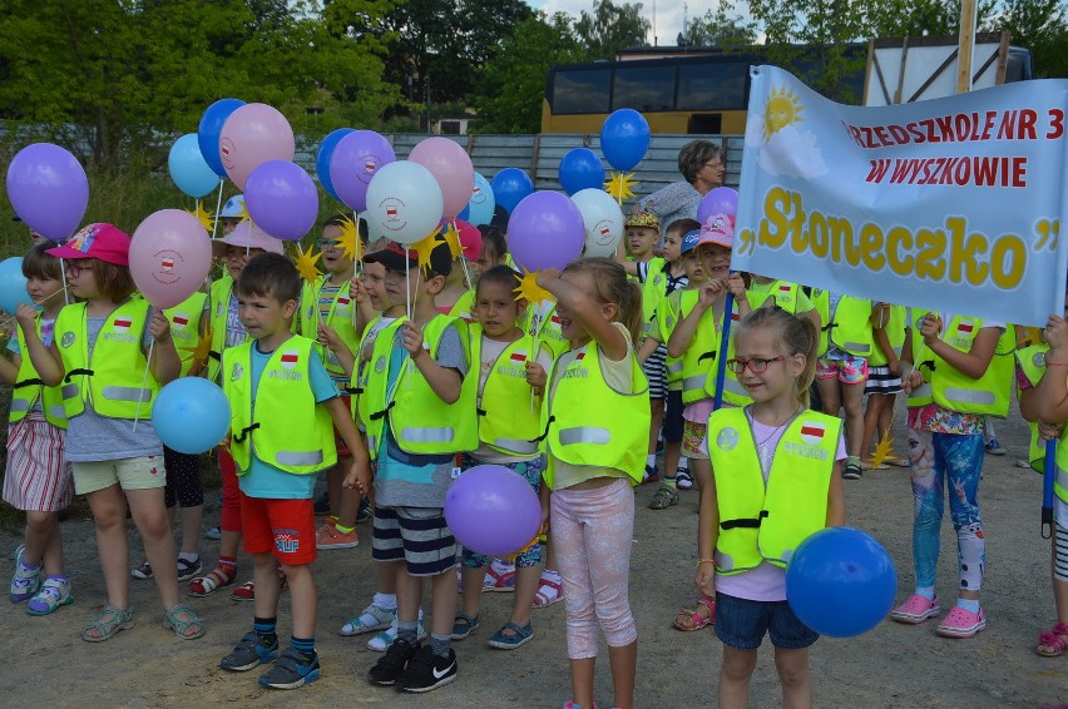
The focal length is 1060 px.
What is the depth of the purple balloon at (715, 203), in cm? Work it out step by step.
Edges: (698, 206), (737, 206)
Physical span ≈ 25.1 cm
Apparent span = 737 - 698 = 39 px
Distance from the camera = focal length × physical span / apparent span = 1060 × 25.1 / 39 = 682.2 cm
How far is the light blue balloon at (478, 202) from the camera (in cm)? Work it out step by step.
Edges: (488, 179), (473, 225)
Physical span ≈ 32.5 cm
Apparent span = √((488 - 473)² + (225 - 179)²) = 48 px
Distance from the camera = focal length × physical span / apparent span = 1060 × 32.5 / 48 = 717.7 cm
